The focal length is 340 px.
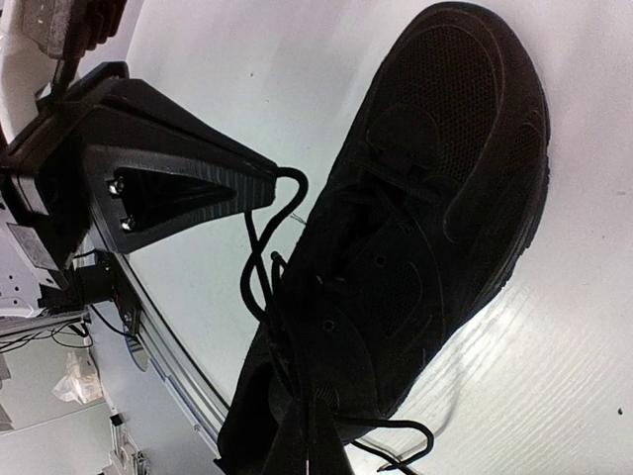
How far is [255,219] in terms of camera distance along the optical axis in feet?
0.936

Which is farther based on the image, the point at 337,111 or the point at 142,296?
the point at 142,296

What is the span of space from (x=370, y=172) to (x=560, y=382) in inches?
6.39

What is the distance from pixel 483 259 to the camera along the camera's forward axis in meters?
0.131

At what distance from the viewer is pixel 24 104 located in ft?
0.340

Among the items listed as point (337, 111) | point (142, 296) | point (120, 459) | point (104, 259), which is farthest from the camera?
point (120, 459)

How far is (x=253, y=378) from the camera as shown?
0.175m

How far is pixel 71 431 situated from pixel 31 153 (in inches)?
80.18

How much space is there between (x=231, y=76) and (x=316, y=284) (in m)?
0.238

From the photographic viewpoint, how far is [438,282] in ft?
0.421

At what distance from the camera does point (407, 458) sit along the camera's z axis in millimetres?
215

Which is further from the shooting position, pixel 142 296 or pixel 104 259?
pixel 104 259

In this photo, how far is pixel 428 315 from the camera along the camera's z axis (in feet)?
0.437

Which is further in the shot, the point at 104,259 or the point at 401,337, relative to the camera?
the point at 104,259

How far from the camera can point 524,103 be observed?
0.110 metres

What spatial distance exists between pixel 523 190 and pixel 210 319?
12.58 inches

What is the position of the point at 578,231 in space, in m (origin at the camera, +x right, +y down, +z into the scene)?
(0.138, -0.004, 0.138)

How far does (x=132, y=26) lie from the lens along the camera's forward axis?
0.424m

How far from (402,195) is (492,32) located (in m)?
0.077

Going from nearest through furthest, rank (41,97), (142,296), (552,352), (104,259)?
(41,97), (552,352), (142,296), (104,259)

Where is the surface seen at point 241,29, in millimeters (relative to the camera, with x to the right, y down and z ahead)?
(-62, -193, 271)

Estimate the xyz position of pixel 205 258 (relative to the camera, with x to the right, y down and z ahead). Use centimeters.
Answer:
(-10.7, 2.1, 34.0)

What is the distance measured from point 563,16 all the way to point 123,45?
57.3 centimetres
